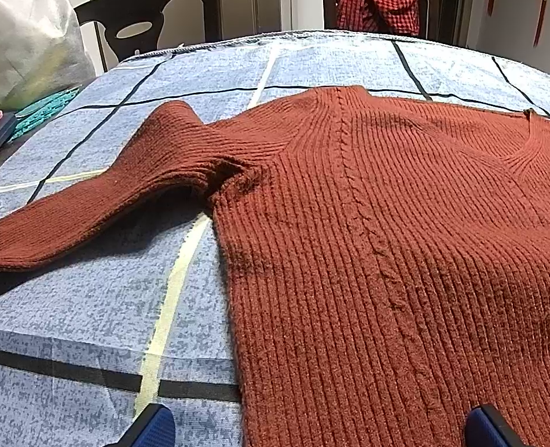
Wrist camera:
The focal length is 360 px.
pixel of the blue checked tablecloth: (32, 416)
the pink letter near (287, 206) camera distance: pink letter not visible
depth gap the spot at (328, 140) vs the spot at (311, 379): 5.0 inches
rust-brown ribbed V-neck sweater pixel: (437, 253)
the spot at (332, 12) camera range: 41.6 inches
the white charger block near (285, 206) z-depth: no white charger block visible
